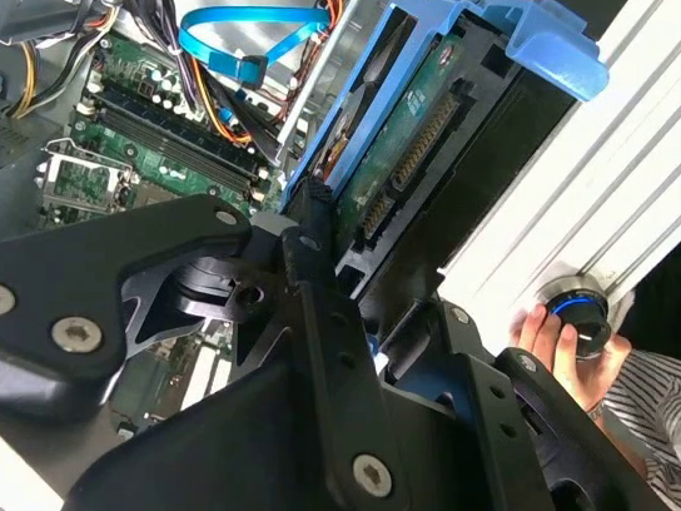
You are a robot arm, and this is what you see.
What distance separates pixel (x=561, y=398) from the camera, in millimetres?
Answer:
Maybe 111 millimetres.
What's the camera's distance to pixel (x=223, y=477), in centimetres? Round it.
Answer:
I'd estimate 6 centimetres.
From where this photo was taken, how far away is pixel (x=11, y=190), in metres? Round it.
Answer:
I'd estimate 0.36 metres.
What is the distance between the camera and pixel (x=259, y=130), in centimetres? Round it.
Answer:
I'd say 34 centimetres.
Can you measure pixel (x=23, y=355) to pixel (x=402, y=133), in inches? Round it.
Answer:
The distance is about 4 inches.
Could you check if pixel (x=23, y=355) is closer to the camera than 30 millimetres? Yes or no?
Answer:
No
